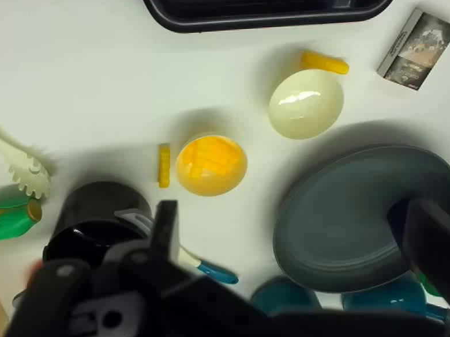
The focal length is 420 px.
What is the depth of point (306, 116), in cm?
47.5
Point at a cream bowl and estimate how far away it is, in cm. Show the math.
Pixel: (303, 115)
Edge pixels: (267, 114), (343, 95)
Size in the image = sqrt((343 - 267)**2 + (114 - 95)**2) = 78 px
Actual size ~ 8.2 cm
Depth = focal length * actual size / size in the image = 420 * 8.2 / 78 = 44.2 cm
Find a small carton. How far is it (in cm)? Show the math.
Pixel: (418, 49)
Edge pixels: (397, 38), (436, 62)
Size in the image = sqrt((436 - 397)**2 + (62 - 38)**2) = 46 px
Actual size ~ 4.9 cm
Depth = focal length * actual size / size in the image = 420 * 4.9 / 46 = 44.7 cm
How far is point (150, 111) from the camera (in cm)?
46.5
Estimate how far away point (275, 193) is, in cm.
55.4
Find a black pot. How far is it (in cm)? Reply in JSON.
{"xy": [92, 202], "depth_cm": 45.1}
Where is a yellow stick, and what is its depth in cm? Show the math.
Pixel: (165, 166)
Edge pixels: (163, 188), (164, 143)
Size in the image = sqrt((164 - 163)**2 + (188 - 143)**2) = 45 px
Actual size ~ 5.5 cm
Depth = focal length * actual size / size in the image = 420 * 5.5 / 45 = 51.3 cm
